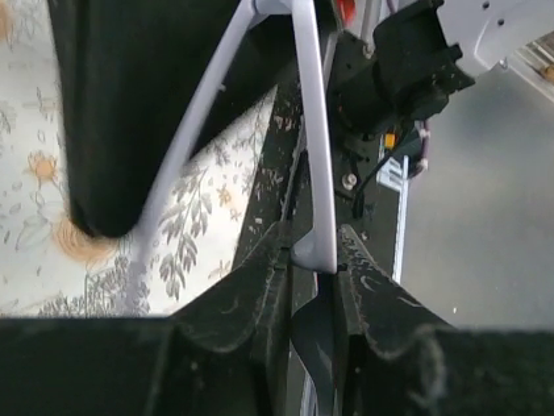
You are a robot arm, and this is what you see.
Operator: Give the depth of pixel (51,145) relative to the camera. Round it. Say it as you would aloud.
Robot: Thirty-seven centimetres
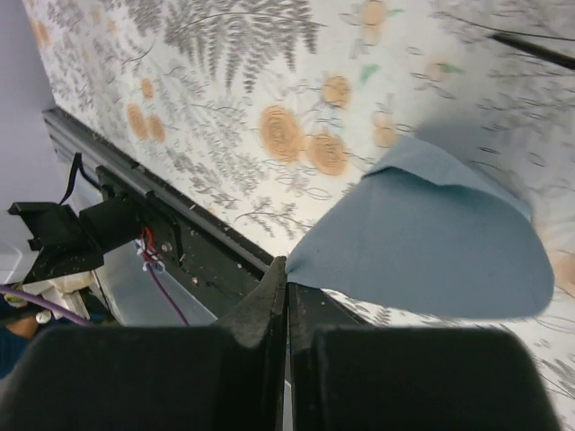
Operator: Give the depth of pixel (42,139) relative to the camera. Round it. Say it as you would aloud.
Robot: Sixty-three centimetres
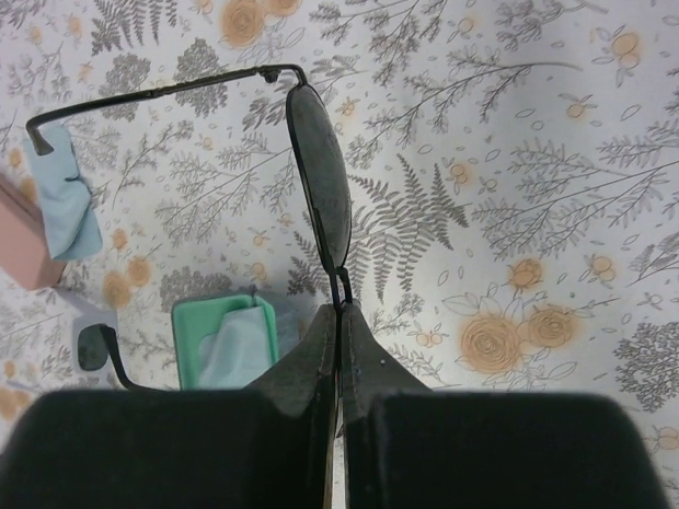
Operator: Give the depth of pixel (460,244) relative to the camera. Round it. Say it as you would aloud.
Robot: Thirty centimetres
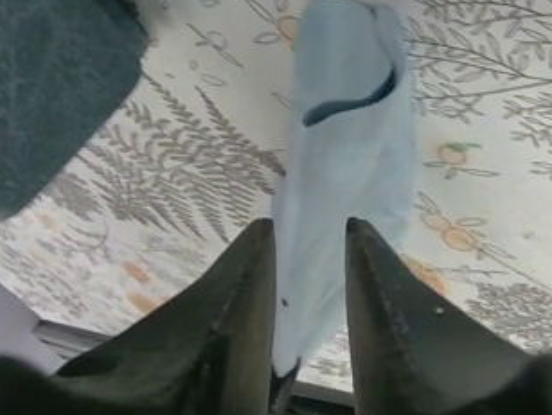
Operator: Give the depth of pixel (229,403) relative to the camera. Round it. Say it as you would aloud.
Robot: Six centimetres
